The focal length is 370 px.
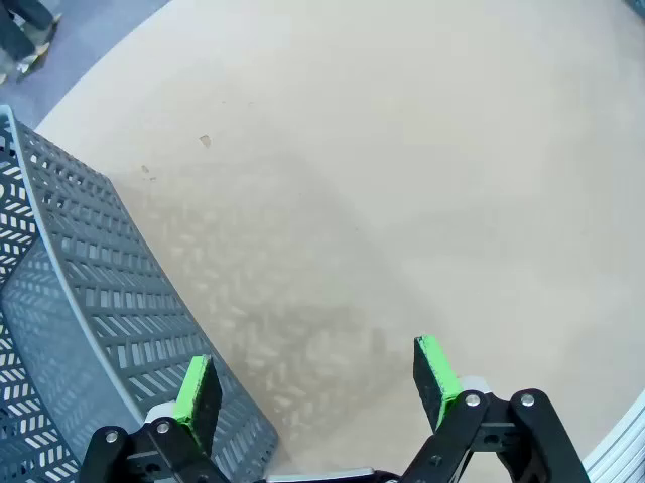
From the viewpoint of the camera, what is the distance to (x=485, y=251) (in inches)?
9.47

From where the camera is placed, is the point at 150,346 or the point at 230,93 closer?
the point at 150,346

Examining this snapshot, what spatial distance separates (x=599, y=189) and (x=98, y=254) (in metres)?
0.37

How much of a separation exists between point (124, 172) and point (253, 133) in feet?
0.40

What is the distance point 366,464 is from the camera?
22.9 cm

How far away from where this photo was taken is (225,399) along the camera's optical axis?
0.687 feet

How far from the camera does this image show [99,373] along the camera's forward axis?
25.8 centimetres

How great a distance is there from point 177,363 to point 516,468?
17.8cm

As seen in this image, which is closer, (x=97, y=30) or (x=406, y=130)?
(x=406, y=130)

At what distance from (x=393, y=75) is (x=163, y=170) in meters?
0.20

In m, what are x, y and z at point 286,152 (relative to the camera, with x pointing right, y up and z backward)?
(-0.026, 0.069, -0.267)

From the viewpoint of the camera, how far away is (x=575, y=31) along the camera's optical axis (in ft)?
0.83

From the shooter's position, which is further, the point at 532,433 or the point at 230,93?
the point at 230,93

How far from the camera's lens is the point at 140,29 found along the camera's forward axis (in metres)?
0.31

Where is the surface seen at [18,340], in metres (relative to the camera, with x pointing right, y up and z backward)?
(-0.313, -0.100, -0.272)

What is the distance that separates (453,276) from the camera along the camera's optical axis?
241mm

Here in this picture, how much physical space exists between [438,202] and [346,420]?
168mm

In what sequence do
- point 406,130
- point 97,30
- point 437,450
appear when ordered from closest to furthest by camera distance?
point 437,450 < point 406,130 < point 97,30

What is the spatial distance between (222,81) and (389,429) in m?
0.31

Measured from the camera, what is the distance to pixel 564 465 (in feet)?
0.20

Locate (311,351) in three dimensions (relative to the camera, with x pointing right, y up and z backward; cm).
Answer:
(-0.7, -7.5, -24.5)

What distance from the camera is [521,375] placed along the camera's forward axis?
0.738 feet

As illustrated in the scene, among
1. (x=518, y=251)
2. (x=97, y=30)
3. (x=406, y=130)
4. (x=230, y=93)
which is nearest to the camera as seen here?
(x=518, y=251)
